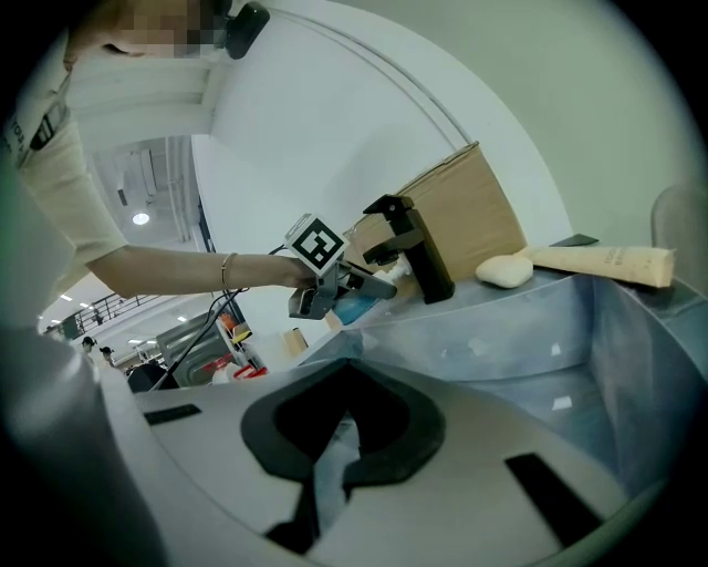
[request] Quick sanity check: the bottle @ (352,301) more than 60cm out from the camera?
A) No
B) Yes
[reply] A
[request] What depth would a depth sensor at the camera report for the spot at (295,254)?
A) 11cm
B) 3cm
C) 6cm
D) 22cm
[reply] D
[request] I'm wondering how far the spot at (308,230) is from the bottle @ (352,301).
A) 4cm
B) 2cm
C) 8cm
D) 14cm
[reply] D
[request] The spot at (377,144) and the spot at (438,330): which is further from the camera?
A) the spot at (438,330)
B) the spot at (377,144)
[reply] B
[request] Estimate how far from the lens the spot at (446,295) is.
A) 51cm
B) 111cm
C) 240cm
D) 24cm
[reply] D
